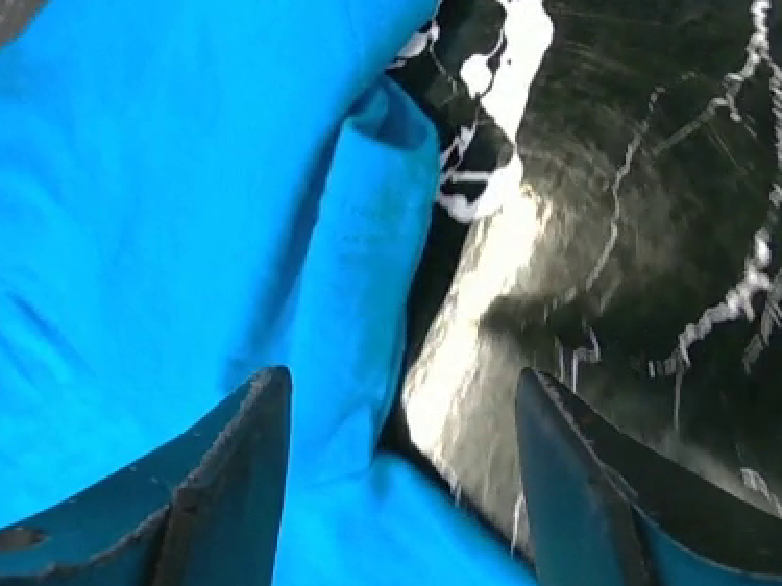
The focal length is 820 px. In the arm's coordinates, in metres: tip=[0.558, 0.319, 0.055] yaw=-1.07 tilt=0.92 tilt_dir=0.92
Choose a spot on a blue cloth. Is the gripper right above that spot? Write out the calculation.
Blue cloth: pixel (167, 199)
Where the gripper would land: (482, 354)
Gap right in the image ≈ -0.086 m
Gap up in the image ≈ 0.037 m
Image right, in the arm's axes = (cos(yaw), sin(yaw)) = (cos(-1.07), sin(-1.07)) = (0.480, -0.877)
Image up, in the arm's axes = (-sin(yaw), cos(yaw)) = (0.877, 0.480)
Move = gap right · image right + gap up · image up = -0.086 · (0.480, -0.877) + 0.037 · (0.877, 0.480) = (-0.009, 0.093) m
Goal = tip + move = (0.558, 0.319) + (-0.009, 0.093) = (0.549, 0.412) m
Distance to move = √((-0.009)² + 0.093²) = 0.093 m
Lined up (within 0.02 m)? 0.093 ≥ 0.02, so no
